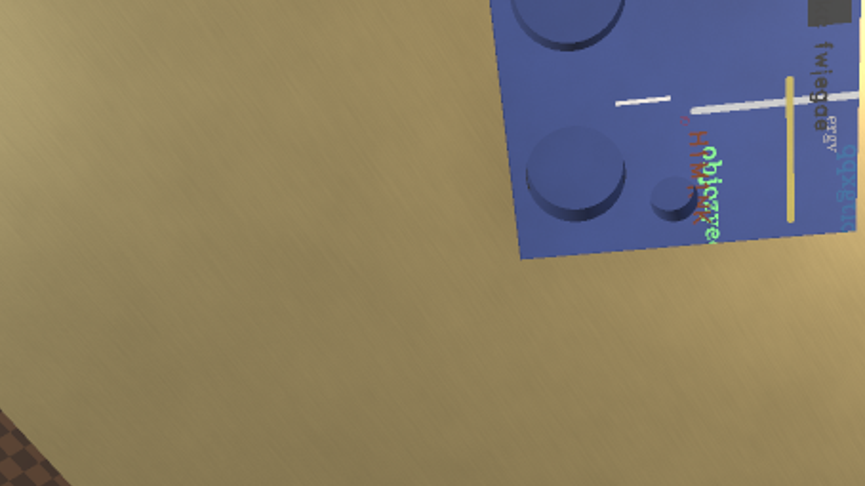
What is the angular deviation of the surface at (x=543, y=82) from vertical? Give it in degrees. 90 deg
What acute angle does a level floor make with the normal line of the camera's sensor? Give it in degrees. 68 deg
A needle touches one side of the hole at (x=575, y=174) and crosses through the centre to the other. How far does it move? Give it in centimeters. 4 cm
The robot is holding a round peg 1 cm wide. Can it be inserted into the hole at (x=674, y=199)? yes
